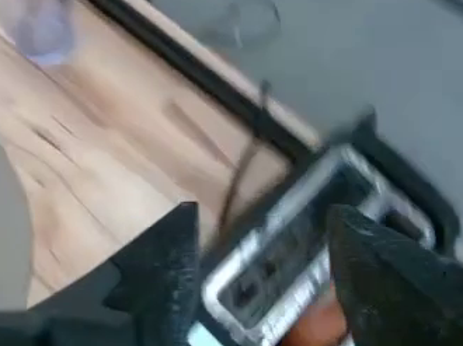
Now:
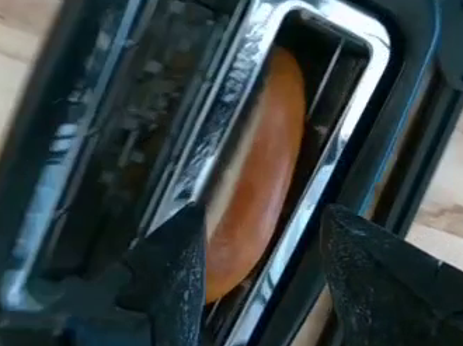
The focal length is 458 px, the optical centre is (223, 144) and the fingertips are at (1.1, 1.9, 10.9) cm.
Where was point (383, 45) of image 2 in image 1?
[431, 232]
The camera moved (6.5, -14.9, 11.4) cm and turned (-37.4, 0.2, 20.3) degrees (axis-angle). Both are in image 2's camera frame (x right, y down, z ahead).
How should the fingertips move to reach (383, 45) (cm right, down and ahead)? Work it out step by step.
Same point in image 1: (431, 232)
Lens distortion: small
Corrected for the turn = (431, 232) rotated by (37.4, -0.2, -20.3) degrees = (422, -174)
Parallax in y = -174 - 45 = -219 px
Pixels from centre = -174 - 144 = -318 px
Depth = (focal length * move down - pixels from centre * move ahead) / parallax = (458 * (-14.9) - (-318) * 11.4) / (-219) = (-6824.2 - (-3625.2)) / (-219) = -3199 / (-219) = 14.6 cm
Right of the camera = (x - centre x) * depth / focal length = (383 - 223) * 14.6 / 458 = 5.1 cm
Down from the camera = (y - centre y) * depth / focal length = (45 - 144) * 14.6 / 458 = -3.2 cm
Offset = (right, down, depth) - fingertips = (5.1, -3.2, 14.6) - (1.1, 1.9, 10.9) = (4.0, -5.1, 3.7) cm
Would closing now pinch that exact spot? no
